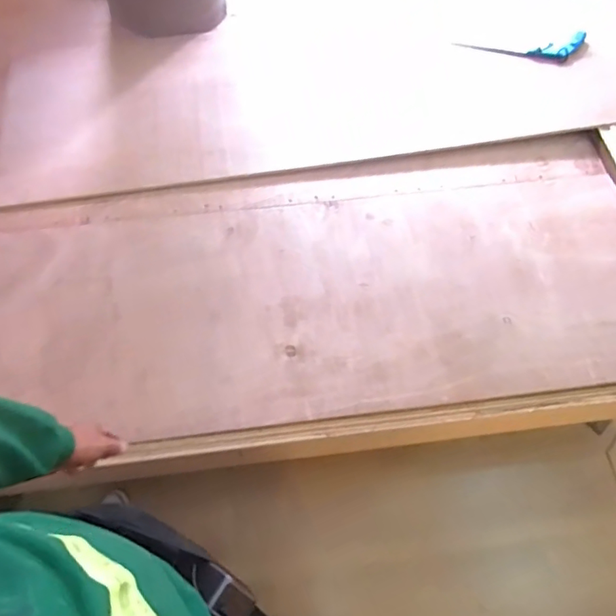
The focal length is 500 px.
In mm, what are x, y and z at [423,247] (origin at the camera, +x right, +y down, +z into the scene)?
(283, -149, 1227)

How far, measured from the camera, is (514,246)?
121.5 cm

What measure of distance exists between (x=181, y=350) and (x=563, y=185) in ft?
3.45

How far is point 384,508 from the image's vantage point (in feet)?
4.38

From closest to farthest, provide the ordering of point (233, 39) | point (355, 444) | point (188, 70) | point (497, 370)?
point (497, 370) < point (355, 444) < point (188, 70) < point (233, 39)

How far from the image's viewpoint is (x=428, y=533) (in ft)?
4.28

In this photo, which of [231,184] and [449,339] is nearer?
[449,339]

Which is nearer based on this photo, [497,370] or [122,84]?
[497,370]

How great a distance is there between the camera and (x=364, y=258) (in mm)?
1216

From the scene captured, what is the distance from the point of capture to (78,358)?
1.07 m

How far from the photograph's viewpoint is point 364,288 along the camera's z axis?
1.17 m

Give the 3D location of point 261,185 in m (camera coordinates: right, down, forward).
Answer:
(-0.124, -0.328, 1.336)

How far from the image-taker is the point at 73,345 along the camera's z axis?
1081 mm

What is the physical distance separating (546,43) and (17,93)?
149.3 centimetres

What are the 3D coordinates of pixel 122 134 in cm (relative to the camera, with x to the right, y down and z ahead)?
(-53.9, -50.7, 145.1)

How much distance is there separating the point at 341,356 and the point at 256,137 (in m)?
0.85

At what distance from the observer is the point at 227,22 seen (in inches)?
65.73

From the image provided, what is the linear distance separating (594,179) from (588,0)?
58.7 centimetres

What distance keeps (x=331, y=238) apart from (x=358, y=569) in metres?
0.84

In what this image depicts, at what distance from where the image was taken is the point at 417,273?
118.9 centimetres

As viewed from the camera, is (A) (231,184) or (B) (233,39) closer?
(A) (231,184)

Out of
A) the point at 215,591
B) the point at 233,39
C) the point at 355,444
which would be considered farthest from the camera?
the point at 233,39

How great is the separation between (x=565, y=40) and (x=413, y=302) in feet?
3.08
